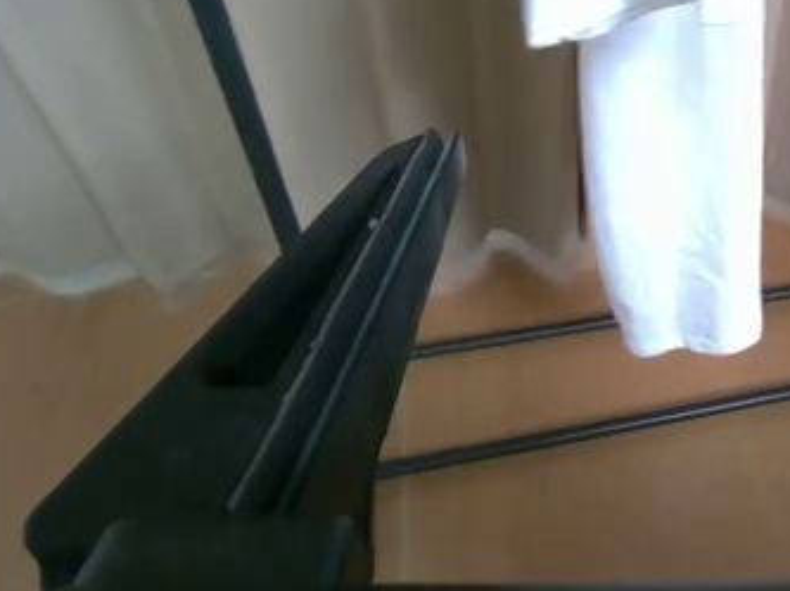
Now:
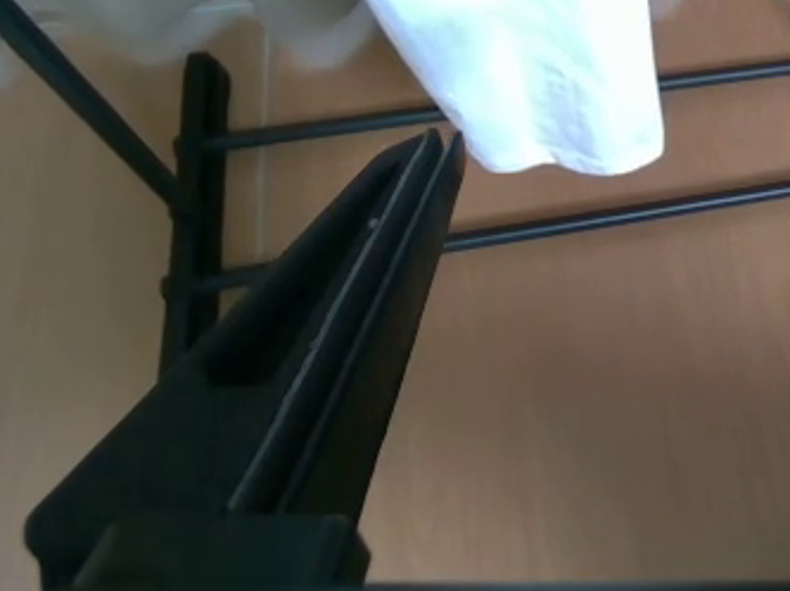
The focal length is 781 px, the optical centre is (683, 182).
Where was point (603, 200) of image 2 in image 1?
[688, 398]
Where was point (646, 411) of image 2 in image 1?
[734, 576]
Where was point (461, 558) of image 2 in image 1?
out of view
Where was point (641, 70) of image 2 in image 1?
[749, 280]
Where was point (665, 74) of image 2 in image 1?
hidden
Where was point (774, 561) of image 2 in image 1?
out of view
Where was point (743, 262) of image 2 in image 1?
out of view
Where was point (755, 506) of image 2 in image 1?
out of view
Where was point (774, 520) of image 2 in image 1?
out of view
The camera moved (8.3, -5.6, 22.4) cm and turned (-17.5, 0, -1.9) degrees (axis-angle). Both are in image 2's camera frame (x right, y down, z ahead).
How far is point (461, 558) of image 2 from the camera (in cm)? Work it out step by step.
Same point in image 1: out of view, so can't triangulate
Depth by eye ≈ 67.1 cm
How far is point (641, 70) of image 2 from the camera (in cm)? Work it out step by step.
Same point in image 1: (749, 280)
Lens distortion: small
Without the rotation = (749, 280) rotated by (17.5, 0, 1.9) degrees = (750, 42)
Parallax in x = 750 - 641 = 109 px
Pixels from centre = 750 - 683 = 67 px
Depth = (focal length * move right - pixels from centre * move ahead) / parallax = (781 * 8.3 - 67 * 22.4) / 109 = (6482.3 - 1500.8) / 109 = 4981.5 / 109 = 45.7 cm
